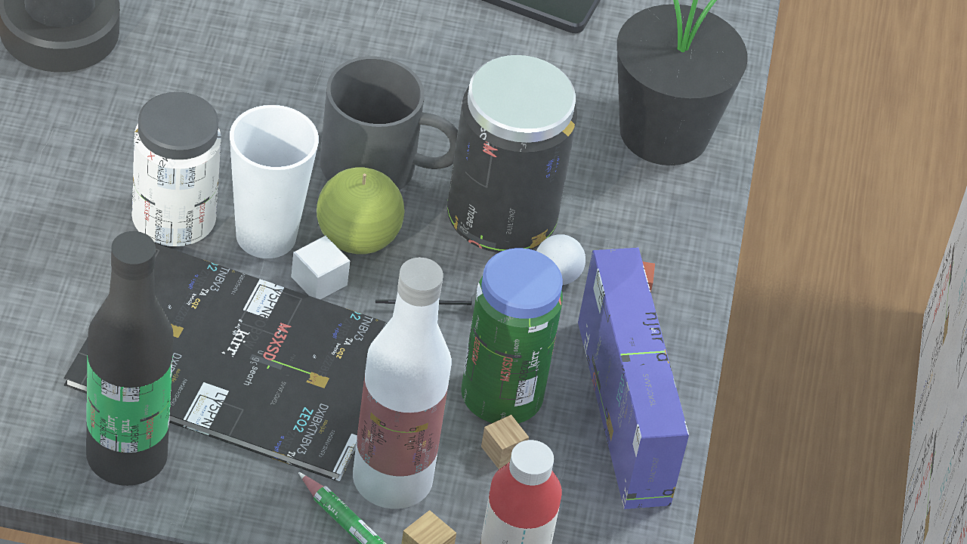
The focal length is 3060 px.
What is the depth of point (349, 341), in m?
2.339
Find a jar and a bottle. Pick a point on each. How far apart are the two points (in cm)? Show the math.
Jar: pixel (176, 168), depth ≈ 232.0 cm
Bottle: pixel (404, 394), depth ≈ 215.0 cm
Offset across the image ≈ 24.2 cm
Depth offset = 232.0 − 215.0 = 17.0 cm
Distance = √(offset across the image² + depth offset²) = √(24.2² + 17.0²) = 29.6 cm
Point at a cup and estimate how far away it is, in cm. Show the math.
Location: (270, 177)
Edges: (274, 105), (274, 258)
Span in pixels = 258 − 105 = 153 px
Actual span ≈ 12.4 cm
Depth = focal length × actual span ÷ span in pixels = 3060 × 12.4 ÷ 153 = 248.0 cm
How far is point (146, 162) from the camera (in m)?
2.327
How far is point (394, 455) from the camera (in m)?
2.203
